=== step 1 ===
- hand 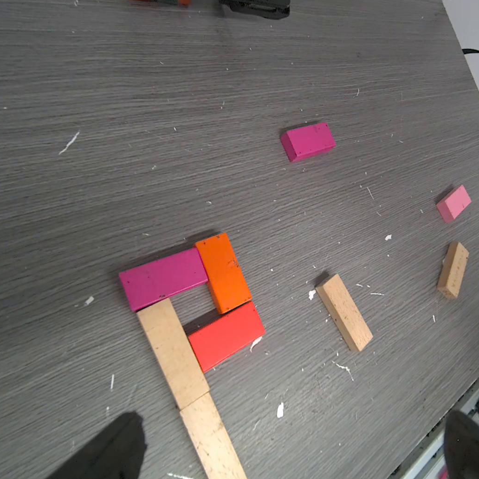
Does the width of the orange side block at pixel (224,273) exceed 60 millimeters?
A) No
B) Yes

A) No

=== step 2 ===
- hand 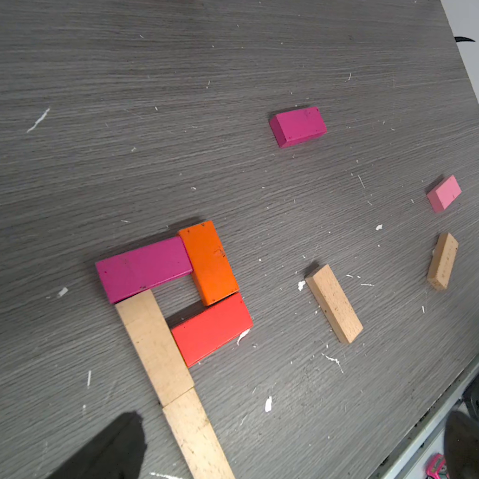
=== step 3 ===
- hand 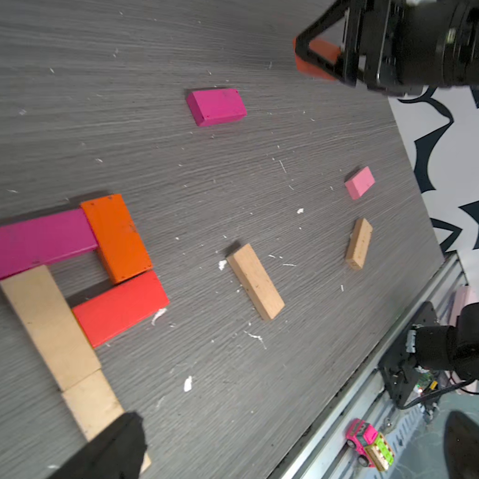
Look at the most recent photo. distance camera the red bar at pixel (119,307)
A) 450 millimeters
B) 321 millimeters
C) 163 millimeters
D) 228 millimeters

D) 228 millimeters

